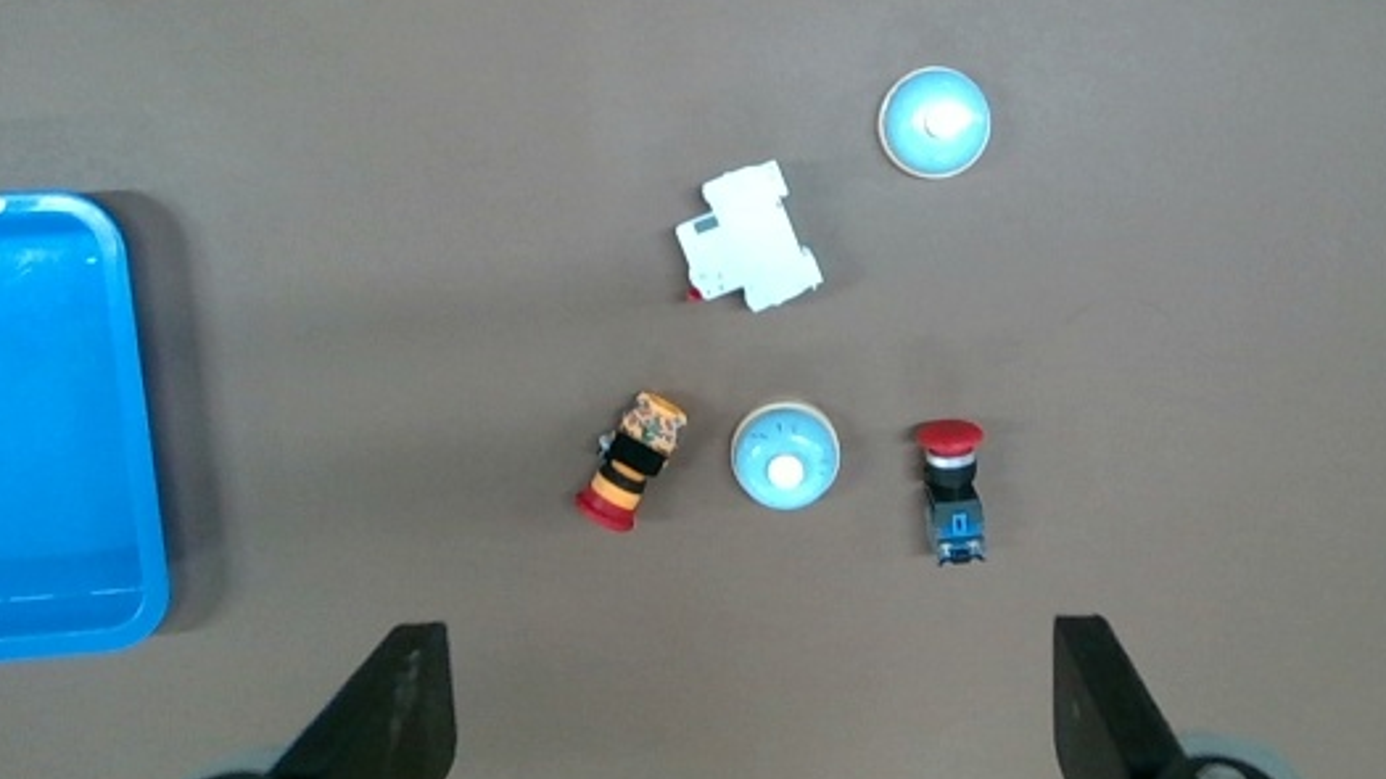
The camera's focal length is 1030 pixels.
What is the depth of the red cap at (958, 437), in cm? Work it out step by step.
Actual size ≈ 3.8 cm
Endpoints: (917, 437), (983, 437)
Size in the image = 983 - 917 = 66 px
Depth = focal length × actual size / size in the image = 1030 × 3.8 / 66 = 59.3 cm
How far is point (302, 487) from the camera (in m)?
0.61
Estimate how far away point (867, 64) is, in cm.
59.7
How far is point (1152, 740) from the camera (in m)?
0.12
